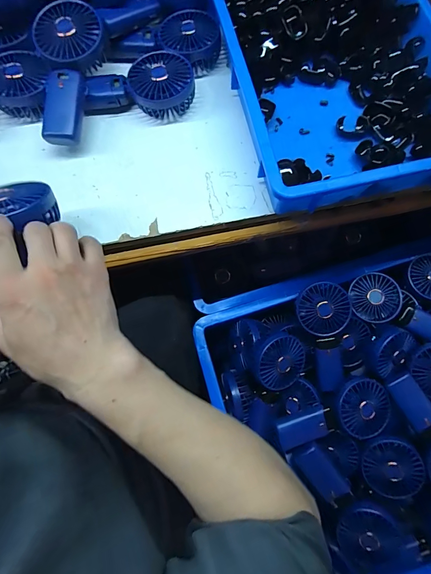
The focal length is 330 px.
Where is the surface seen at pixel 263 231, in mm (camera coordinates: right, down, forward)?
(65, -77, 439)

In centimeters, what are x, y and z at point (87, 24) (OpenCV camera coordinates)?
(-16.1, -33.4, 40.8)

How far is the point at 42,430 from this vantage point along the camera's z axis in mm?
357

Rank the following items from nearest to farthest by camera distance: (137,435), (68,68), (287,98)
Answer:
1. (137,435)
2. (68,68)
3. (287,98)

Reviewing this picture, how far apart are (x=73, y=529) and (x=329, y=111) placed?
0.532 m

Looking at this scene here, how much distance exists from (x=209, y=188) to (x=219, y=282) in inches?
8.16

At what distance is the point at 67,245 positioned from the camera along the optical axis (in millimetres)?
283

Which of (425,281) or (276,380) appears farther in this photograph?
(425,281)

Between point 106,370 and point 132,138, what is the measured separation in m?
0.329

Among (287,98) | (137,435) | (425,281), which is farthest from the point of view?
(425,281)

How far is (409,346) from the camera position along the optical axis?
542 millimetres

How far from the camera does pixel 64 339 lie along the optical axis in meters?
0.263

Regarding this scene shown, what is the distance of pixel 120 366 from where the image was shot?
270 millimetres

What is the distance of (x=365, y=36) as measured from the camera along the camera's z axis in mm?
441

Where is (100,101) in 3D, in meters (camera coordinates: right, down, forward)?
(-0.154, -0.252, 0.442)

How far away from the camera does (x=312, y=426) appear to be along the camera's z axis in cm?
51.1

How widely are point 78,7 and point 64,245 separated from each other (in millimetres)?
347

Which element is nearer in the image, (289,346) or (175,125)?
(175,125)

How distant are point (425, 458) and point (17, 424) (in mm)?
532

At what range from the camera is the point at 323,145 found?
0.441 meters

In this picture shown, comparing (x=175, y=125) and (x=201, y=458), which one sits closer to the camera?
(x=201, y=458)

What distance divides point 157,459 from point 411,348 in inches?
17.99

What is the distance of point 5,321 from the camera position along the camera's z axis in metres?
0.256
